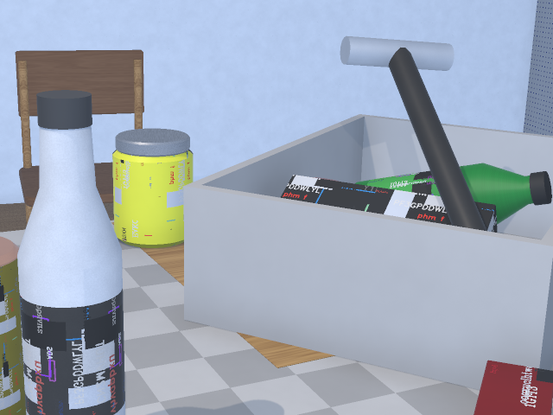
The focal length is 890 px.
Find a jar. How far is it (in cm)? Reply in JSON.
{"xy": [150, 186], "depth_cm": 92.9}
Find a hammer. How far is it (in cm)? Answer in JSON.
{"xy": [421, 112], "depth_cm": 80.7}
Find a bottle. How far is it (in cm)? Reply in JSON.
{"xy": [70, 273], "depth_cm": 49.8}
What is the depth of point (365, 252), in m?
0.681
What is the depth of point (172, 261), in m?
0.916
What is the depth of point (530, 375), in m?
0.613
